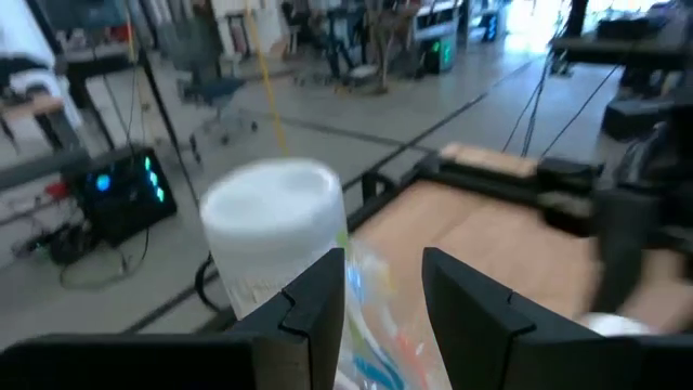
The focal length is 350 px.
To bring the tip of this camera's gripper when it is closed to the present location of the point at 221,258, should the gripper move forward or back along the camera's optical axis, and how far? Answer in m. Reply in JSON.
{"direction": "forward", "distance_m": 0.128}

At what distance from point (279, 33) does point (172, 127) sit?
2.67 meters

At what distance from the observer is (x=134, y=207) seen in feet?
7.16

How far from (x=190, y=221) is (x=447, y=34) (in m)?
3.85

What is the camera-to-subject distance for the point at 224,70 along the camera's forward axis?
363.4 centimetres

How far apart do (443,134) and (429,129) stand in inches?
6.79

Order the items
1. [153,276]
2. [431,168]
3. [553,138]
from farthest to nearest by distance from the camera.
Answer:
[553,138] → [153,276] → [431,168]

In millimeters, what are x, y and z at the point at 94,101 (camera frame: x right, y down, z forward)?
(-1994, -760, 2716)

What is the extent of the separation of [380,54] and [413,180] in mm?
4148

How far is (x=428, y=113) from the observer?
3440 mm

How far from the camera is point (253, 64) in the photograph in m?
5.23

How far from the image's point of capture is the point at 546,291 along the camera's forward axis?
1.366 ft

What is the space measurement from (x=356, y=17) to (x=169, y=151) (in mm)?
2772

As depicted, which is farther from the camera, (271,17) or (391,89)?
(271,17)

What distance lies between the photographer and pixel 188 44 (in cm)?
319.5

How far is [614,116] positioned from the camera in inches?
100.06

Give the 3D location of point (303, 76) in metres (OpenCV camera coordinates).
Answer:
(-0.674, -1.801, 5.172)

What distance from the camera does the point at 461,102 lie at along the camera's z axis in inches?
142.00

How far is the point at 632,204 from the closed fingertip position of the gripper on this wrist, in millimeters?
153

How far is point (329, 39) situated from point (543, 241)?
455.8 centimetres

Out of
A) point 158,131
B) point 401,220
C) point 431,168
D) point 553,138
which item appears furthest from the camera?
point 158,131

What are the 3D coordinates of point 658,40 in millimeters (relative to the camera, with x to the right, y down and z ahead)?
(735, -374, 825)

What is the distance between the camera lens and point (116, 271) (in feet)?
6.27

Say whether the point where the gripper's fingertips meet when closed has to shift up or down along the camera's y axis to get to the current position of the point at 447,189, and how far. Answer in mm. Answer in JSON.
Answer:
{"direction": "up", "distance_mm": 36}

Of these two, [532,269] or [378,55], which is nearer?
[532,269]

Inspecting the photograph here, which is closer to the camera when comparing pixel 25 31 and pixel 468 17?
pixel 25 31

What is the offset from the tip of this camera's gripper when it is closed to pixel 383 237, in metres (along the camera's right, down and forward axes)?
(0.043, 0.042, 0.431)
